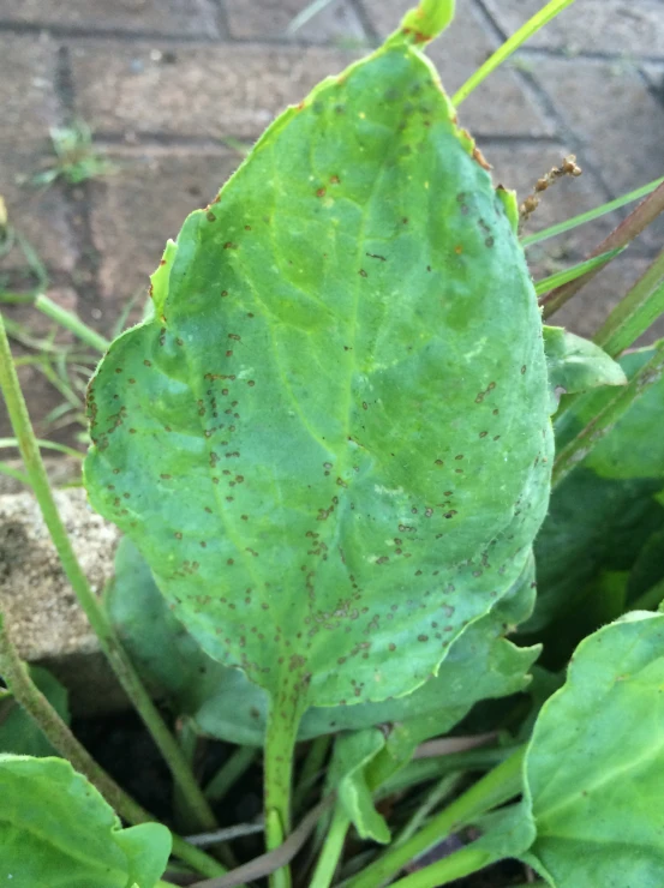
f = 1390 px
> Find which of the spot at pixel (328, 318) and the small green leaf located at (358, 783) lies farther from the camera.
The small green leaf located at (358, 783)
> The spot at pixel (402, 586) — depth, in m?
Approximately 0.329m
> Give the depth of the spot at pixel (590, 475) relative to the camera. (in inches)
Approximately 15.7in
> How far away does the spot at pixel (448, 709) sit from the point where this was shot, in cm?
Approximately 36.9cm
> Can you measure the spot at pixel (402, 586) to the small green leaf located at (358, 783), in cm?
Approximately 6.1cm
